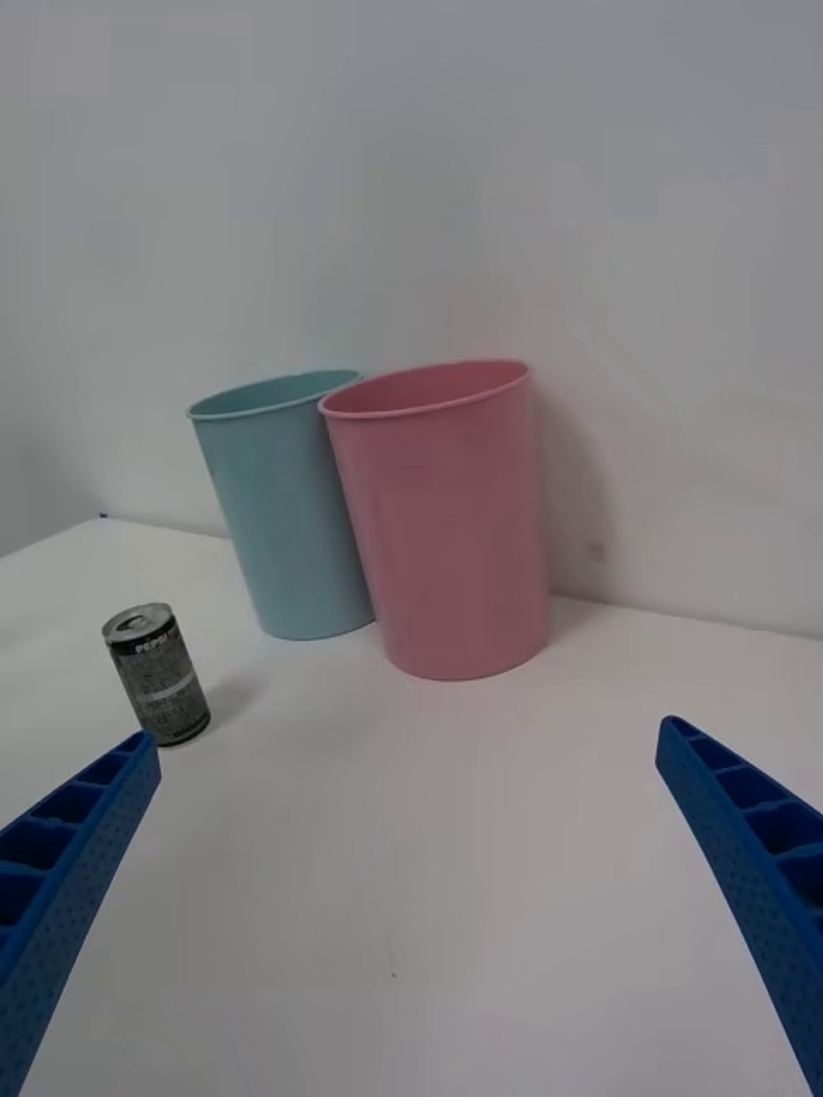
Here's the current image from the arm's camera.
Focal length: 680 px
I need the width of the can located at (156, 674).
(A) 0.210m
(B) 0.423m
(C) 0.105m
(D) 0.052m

D

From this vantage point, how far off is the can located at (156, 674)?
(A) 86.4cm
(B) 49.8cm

B

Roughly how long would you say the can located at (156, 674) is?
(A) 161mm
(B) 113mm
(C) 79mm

B

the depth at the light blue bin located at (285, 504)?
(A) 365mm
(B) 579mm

B

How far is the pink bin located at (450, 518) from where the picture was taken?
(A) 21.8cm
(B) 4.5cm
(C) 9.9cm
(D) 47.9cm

D

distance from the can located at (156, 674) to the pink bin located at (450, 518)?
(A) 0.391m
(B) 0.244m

B

